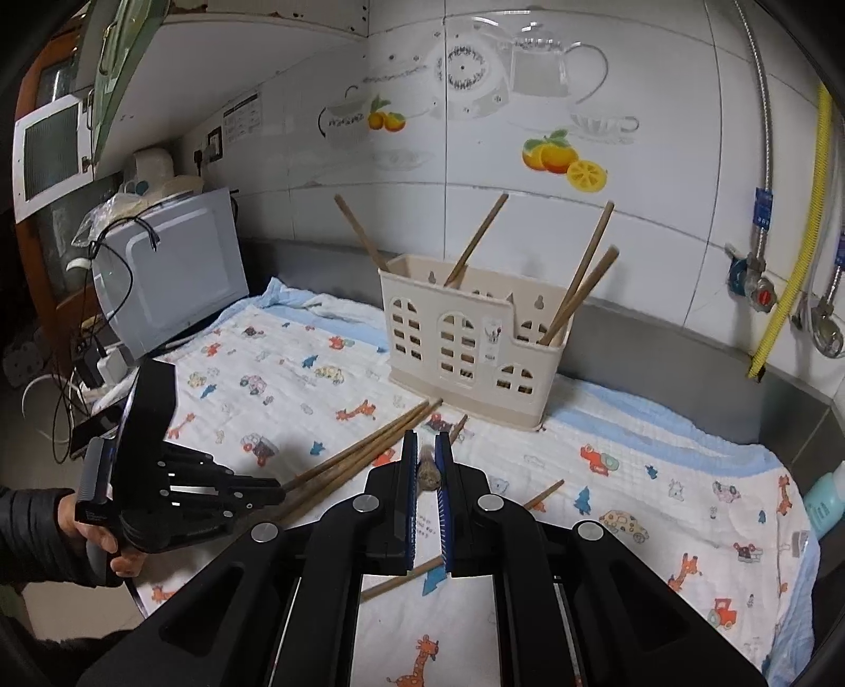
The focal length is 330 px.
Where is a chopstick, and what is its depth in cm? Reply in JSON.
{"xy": [376, 590], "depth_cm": 19.6}
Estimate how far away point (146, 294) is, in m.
0.42
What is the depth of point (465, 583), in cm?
20.2
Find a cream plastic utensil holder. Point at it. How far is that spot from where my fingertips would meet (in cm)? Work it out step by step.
Where the fingertips would meet: pixel (424, 449), depth ≈ 12.9 cm
Cream plastic utensil holder: pixel (465, 344), depth ≈ 30.9 cm
Forward = object depth - fingertip depth = 30.9 - 12.9 = 18.0 cm
Right of the fingertips ≈ 4.0 cm
Down from the fingertips ≈ -5.1 cm
Straight-line distance = √(forward² + right² + down²) = √(18.0² + 4.0² + (-5.1)²) = 19.1 cm
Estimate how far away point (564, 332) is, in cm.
28.2
